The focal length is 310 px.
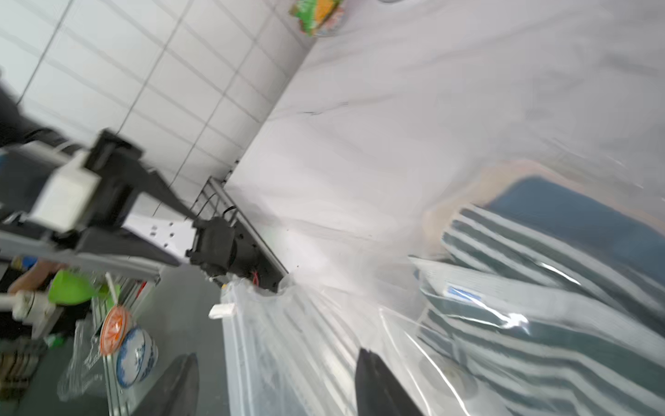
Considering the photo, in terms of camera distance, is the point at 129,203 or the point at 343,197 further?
the point at 343,197

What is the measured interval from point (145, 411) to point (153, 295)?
847 millimetres

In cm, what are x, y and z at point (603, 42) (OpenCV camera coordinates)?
(31.5, -18.5, 42.4)

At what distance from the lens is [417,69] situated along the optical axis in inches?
21.83

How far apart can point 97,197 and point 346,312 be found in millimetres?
358

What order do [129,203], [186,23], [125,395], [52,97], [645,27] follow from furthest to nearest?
[125,395] > [186,23] > [52,97] > [645,27] > [129,203]

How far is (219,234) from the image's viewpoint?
0.50m

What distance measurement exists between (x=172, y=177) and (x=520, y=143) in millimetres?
705

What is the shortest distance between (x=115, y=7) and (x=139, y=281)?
2.154 ft

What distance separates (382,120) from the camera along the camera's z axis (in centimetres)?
55.8

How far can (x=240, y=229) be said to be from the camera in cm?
65.0

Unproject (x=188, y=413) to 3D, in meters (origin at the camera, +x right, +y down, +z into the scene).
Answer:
(-0.041, 0.054, 0.084)

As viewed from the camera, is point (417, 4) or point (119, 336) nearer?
point (417, 4)

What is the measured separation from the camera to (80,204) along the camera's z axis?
0.16 meters

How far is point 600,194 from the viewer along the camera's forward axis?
37.9 centimetres

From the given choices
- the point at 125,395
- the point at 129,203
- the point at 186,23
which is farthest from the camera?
the point at 125,395

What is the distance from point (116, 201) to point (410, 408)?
250 mm

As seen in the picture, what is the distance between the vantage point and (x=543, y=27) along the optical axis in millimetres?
466

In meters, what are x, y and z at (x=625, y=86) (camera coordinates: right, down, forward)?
(0.315, -0.127, 0.399)

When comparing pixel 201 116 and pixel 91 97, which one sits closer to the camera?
pixel 91 97

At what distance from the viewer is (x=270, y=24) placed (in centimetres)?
72.5

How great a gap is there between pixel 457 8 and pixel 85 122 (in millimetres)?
730

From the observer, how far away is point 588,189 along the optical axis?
38.5 cm
